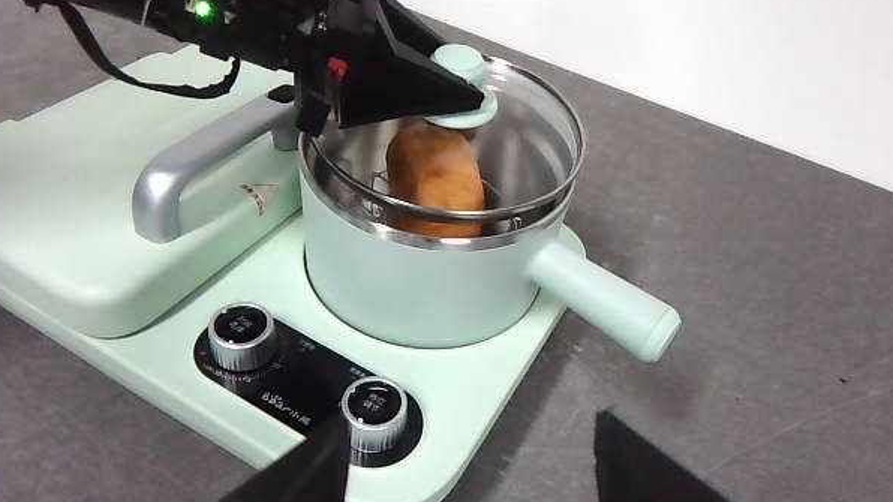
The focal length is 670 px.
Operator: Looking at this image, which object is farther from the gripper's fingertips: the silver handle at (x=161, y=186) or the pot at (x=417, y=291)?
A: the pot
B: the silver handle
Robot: B
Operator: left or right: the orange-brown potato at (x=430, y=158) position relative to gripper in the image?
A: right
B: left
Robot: B
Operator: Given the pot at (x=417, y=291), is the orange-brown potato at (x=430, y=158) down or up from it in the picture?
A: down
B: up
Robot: B
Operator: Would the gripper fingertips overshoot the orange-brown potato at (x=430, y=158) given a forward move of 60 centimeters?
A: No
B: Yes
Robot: B
